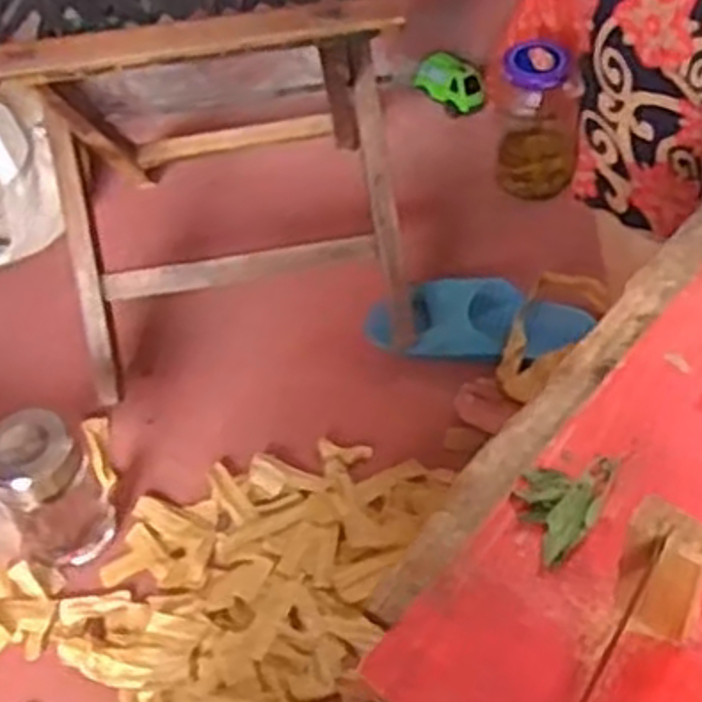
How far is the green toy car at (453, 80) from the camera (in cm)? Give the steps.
Edges: (419, 61), (484, 106)
True size ~ 9.9 cm
Apparent size = sqrt((484 - 419)**2 + (106 - 61)**2) = 79 px
Focal length ~ 1120 px
Depth = focal length * true size / apparent size = 1120 * 9.9 / 79 = 140.4 cm
